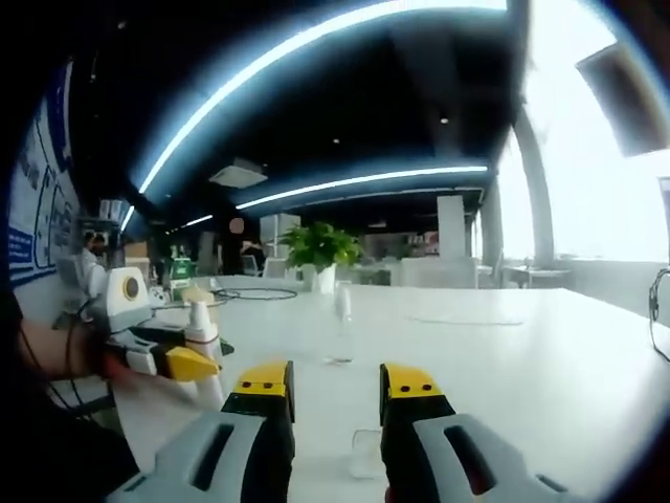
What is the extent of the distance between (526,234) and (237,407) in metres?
2.98

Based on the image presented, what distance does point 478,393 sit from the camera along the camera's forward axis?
0.18 metres

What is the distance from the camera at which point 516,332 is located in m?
0.34

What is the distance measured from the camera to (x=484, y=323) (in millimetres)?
436

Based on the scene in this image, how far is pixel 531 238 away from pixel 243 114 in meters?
3.78

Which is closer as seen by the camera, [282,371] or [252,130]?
[282,371]

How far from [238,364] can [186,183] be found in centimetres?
477.7

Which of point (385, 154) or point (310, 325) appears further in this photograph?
point (385, 154)

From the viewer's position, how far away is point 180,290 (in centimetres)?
63.6

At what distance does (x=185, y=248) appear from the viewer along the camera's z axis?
458.8 centimetres

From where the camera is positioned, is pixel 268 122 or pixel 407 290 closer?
pixel 407 290

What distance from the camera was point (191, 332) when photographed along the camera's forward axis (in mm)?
147

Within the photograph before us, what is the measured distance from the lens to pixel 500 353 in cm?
26.8

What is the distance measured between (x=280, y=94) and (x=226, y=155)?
1.59 meters

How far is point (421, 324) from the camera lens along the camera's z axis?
0.48 metres

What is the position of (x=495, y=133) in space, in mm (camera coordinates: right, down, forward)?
(2147, -1798, 2268)

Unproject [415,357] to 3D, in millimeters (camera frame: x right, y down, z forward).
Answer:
(106, 150, 304)

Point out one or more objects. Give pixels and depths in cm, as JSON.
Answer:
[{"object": "potted plant", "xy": [319, 252], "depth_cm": 91.4}]
